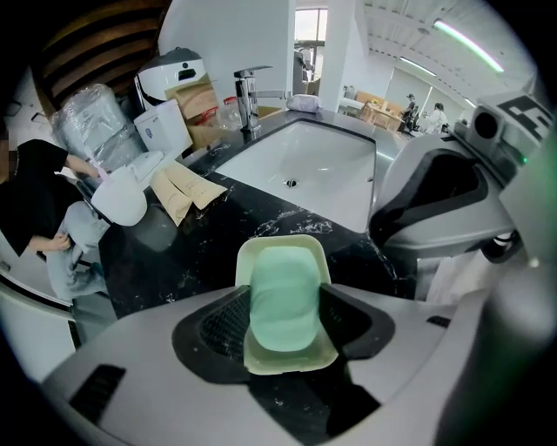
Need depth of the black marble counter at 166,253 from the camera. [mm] Approximately 143 mm.
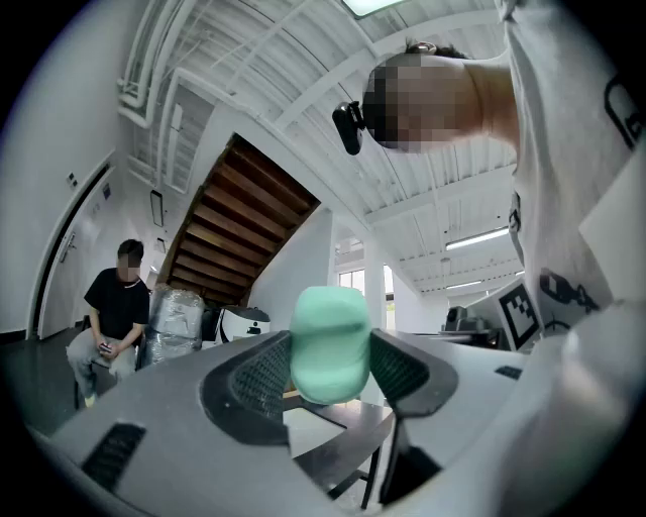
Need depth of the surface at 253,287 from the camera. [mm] Approximately 2370 mm.
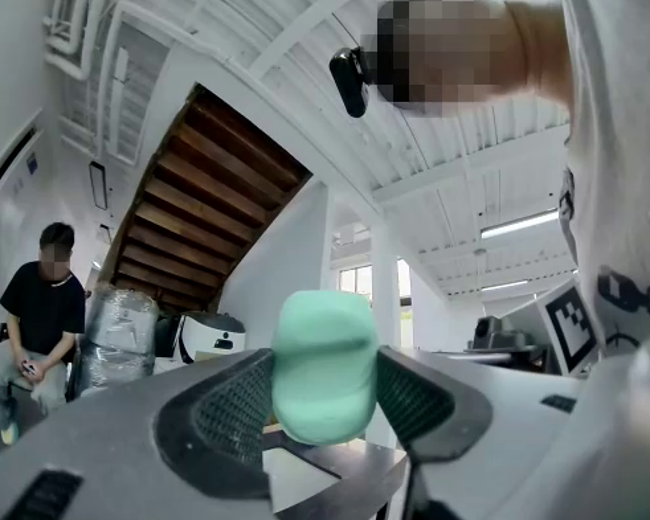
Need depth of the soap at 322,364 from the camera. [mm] Approximately 90 mm.
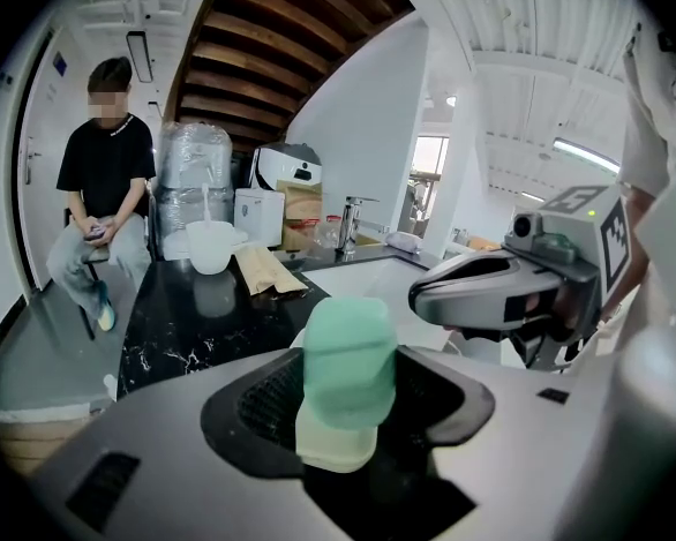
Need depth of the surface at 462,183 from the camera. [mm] Approximately 1443 mm.
